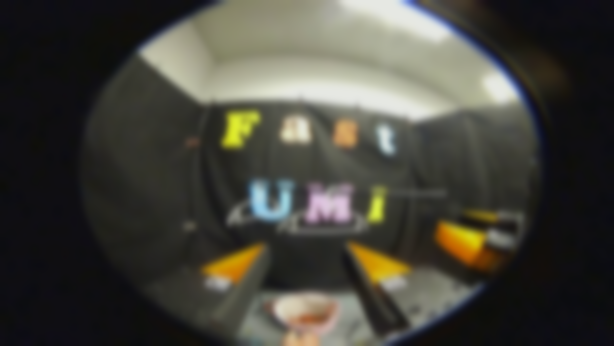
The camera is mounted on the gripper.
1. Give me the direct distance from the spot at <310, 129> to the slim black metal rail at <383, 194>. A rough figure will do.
Somewhere around 827mm.
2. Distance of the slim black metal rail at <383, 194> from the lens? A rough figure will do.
Approximately 481mm.
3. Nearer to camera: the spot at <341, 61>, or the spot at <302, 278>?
The spot at <302, 278>, I think.
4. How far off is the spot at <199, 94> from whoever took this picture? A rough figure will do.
About 1317mm from the camera.
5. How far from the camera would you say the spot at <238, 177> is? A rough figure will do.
I'd say 1033mm.
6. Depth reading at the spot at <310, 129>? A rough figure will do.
Looks like 1119mm.
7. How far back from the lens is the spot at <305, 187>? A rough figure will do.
Roughly 1088mm.
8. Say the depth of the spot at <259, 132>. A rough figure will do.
Its depth is about 1070mm.
